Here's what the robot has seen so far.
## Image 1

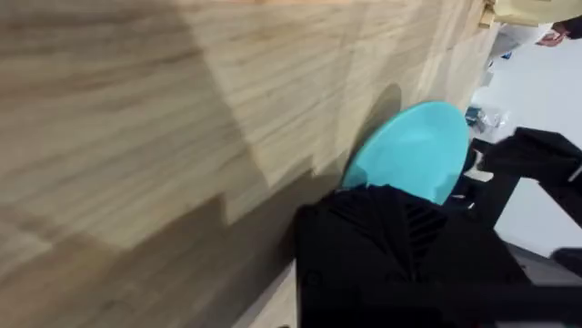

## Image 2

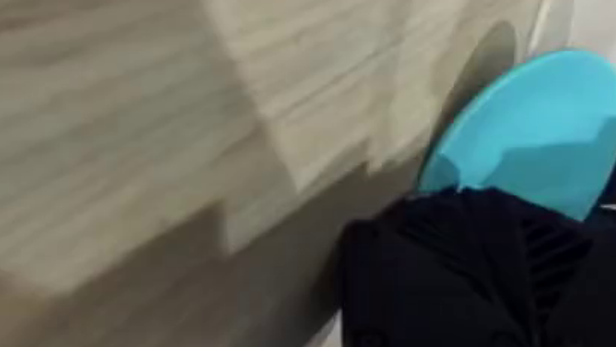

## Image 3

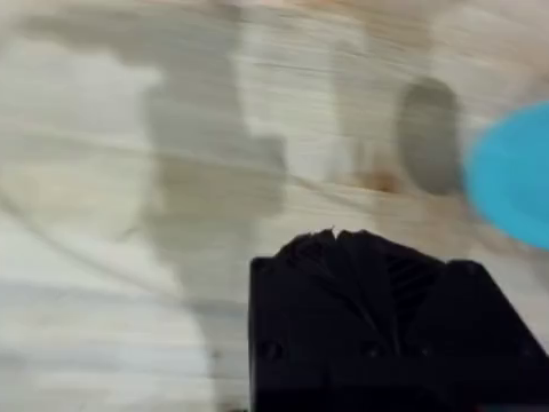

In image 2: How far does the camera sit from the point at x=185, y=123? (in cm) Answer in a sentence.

Along the camera's viewing axis, the point at x=185, y=123 is 8.5 cm out.

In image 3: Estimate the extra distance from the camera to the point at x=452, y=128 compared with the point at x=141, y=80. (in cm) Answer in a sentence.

The additional distance from the camera to the point at x=452, y=128, beyond the point at x=141, y=80, is 9.6 cm.

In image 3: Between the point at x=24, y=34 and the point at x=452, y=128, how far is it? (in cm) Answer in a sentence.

The vector from the point at x=452, y=128 to the point at x=24, y=34 has a length of 39.5 cm.

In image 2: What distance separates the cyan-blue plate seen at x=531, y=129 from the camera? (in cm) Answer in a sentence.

The depth of the cyan-blue plate seen at x=531, y=129 is 19.5 cm.

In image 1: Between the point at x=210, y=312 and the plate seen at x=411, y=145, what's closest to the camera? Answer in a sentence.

Of the point at x=210, y=312 and the plate seen at x=411, y=145, the shallower in depth is the point at x=210, y=312.

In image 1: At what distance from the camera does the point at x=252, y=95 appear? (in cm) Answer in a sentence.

From the lens, the point at x=252, y=95 is about 9.4 cm away.

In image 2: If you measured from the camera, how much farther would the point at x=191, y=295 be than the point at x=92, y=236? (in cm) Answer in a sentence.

Taking the point at x=92, y=236 as the reference, the point at x=191, y=295 is farther away by 2.6 cm.

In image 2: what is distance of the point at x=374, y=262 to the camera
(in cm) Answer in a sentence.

From the lens, the point at x=374, y=262 is about 15.0 cm away.

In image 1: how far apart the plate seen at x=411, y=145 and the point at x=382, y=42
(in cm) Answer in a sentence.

The vector from the plate seen at x=411, y=145 to the point at x=382, y=42 has a length of 7.3 cm.

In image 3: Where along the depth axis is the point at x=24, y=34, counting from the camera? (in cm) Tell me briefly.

The point at x=24, y=34 is at a depth of 30.5 cm.

